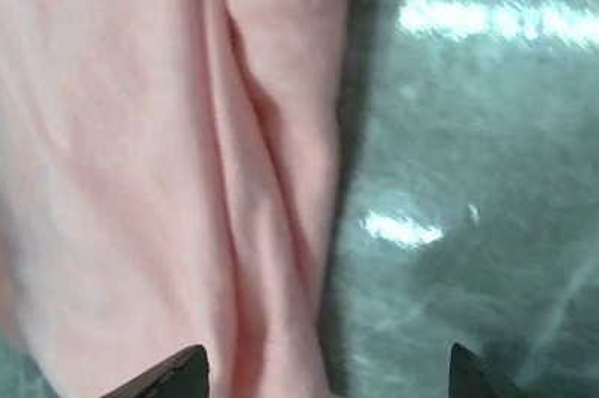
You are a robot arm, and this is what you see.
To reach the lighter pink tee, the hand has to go left.
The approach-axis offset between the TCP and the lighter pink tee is 0.065 m.
